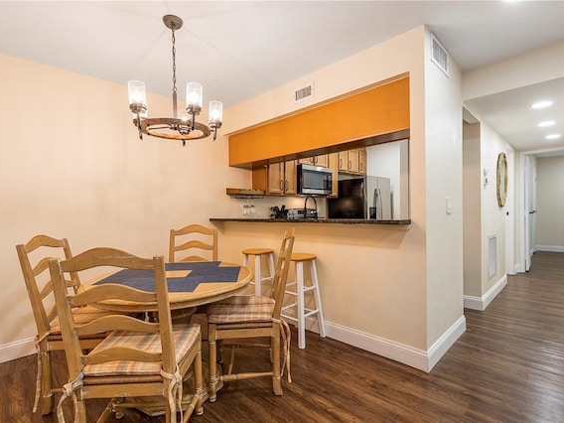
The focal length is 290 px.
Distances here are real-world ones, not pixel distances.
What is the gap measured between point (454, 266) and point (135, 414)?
2677 millimetres

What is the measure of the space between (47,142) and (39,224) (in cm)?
74

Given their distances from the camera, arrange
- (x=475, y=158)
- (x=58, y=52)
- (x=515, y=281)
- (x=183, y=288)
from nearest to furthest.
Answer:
(x=183, y=288) → (x=58, y=52) → (x=475, y=158) → (x=515, y=281)

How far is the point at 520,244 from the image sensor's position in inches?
206

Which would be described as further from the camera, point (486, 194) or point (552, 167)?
point (552, 167)

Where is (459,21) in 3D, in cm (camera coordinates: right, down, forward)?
(126, -135, 213)

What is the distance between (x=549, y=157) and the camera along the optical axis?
7456 mm

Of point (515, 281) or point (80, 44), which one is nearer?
point (80, 44)

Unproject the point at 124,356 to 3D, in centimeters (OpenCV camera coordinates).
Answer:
(-69, 63, 124)

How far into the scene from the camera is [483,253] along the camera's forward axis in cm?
350

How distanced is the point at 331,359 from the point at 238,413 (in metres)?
0.88

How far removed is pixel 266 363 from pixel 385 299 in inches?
42.1

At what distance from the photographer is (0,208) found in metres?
2.30

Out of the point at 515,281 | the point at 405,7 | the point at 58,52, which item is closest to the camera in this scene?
the point at 405,7

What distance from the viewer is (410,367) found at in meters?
2.20

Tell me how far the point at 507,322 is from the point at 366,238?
1928 millimetres

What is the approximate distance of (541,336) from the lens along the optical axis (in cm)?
274

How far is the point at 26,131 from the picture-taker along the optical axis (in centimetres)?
242

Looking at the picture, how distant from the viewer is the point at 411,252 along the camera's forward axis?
7.31 ft

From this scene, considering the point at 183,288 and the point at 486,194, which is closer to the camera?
the point at 183,288

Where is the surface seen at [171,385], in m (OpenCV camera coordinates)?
(-0.49, 0.77, 1.26)

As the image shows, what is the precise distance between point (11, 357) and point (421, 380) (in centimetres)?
321

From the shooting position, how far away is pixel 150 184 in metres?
3.18
